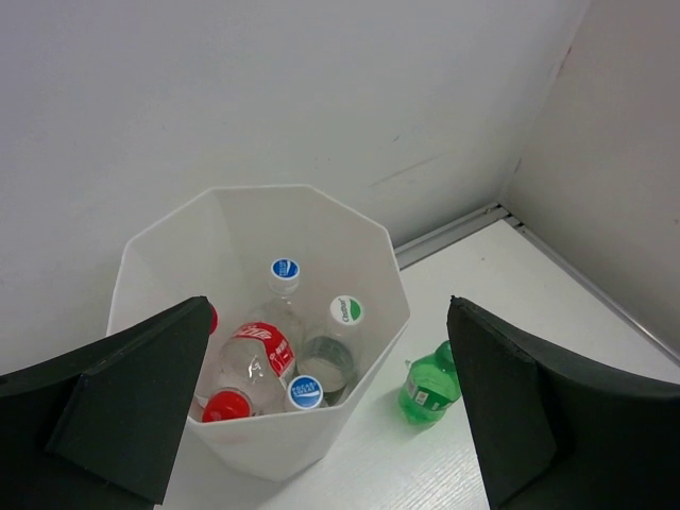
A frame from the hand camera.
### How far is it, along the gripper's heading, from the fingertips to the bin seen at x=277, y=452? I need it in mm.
It's 12 millimetres.

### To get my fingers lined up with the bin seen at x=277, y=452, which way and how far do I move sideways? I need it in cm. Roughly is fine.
Looks like 5 centimetres left.

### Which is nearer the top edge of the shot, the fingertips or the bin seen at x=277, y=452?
The fingertips are nearer the top of the shot than the bin seen at x=277, y=452.

